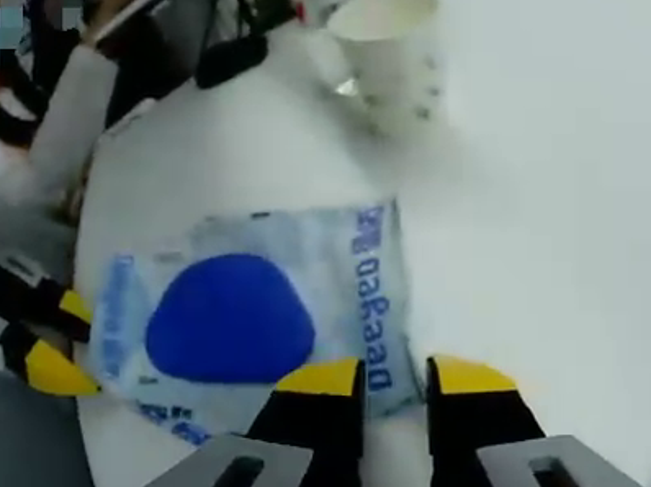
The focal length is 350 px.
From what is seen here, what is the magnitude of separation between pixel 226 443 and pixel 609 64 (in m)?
0.324

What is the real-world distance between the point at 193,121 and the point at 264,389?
286 mm

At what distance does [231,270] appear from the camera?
0.604 feet

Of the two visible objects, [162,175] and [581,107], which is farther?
[162,175]

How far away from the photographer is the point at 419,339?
0.144m

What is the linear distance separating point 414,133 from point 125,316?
220 millimetres

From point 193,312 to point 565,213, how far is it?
0.668ft

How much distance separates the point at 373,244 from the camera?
0.163 metres

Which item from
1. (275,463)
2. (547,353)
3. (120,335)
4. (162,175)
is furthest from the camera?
(162,175)

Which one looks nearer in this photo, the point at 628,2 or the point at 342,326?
the point at 342,326

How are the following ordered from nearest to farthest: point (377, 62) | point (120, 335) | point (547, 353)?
point (547, 353)
point (377, 62)
point (120, 335)

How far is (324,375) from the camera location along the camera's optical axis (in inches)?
3.89

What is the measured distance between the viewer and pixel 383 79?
16.4cm

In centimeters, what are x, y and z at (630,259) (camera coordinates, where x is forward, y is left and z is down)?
(11.7, -14.2, 1.2)

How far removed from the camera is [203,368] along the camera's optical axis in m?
0.165

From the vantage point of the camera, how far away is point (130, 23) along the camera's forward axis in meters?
0.293

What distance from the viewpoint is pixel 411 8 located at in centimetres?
16.0

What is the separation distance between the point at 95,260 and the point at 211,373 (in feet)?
0.651

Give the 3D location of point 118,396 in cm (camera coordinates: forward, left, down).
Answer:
(17.3, 13.2, 9.7)

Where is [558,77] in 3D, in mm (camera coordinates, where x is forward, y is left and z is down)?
(190, -168, -120)

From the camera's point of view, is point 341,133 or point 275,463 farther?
point 341,133

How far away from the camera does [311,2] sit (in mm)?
188

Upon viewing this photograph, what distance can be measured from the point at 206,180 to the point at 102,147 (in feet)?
0.992
